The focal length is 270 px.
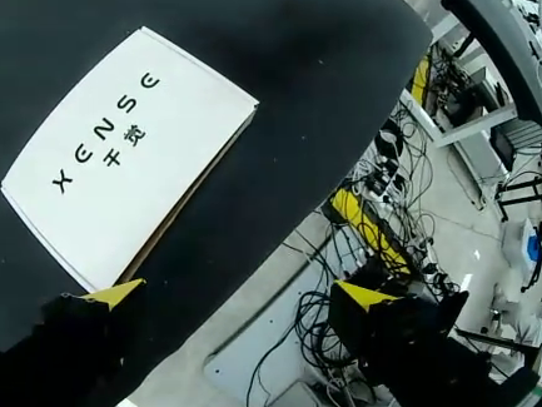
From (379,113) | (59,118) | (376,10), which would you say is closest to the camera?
(59,118)

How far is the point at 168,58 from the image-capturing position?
18.5 centimetres

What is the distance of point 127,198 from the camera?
167 millimetres

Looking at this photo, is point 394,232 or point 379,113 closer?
point 379,113

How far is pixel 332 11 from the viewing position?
29.3 cm

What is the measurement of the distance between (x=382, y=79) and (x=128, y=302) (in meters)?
0.351

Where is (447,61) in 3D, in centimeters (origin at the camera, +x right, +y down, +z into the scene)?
(134.0, -99.4, 141.6)

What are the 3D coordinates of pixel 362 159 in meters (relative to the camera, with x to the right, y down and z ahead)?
(0.421, -0.195, 1.150)

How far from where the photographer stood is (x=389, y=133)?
3.989ft

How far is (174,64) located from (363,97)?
21.2cm

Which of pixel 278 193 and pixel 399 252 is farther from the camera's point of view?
pixel 399 252

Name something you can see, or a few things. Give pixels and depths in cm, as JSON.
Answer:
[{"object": "box", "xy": [132, 152], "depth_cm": 17.0}]

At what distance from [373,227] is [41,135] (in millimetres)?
1156

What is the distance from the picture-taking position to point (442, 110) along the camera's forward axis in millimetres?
1306

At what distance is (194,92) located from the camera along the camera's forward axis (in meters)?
0.187

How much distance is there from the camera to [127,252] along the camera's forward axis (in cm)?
16.3

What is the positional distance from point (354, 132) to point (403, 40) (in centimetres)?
22.9

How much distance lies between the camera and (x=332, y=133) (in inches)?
10.30
